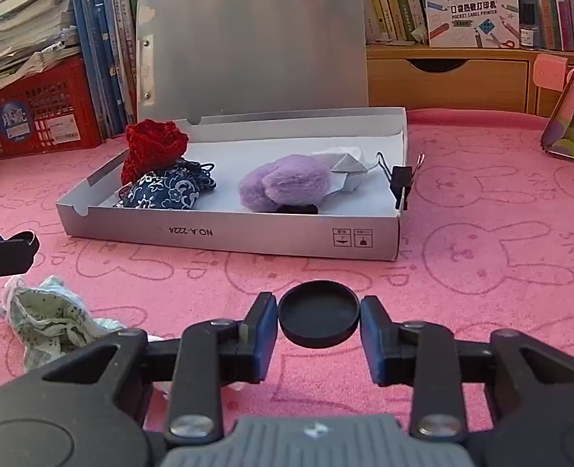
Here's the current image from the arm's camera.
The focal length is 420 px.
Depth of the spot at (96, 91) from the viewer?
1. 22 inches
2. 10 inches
1. 22 inches
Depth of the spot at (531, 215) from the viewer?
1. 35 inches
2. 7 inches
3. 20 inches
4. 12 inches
4. 12 inches
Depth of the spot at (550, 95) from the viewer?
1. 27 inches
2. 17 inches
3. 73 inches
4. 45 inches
2. 17 inches
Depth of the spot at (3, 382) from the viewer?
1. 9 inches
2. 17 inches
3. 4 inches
1. 9 inches
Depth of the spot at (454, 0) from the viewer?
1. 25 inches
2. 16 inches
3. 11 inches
2. 16 inches
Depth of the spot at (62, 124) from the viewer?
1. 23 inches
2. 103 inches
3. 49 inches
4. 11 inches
1. 23 inches
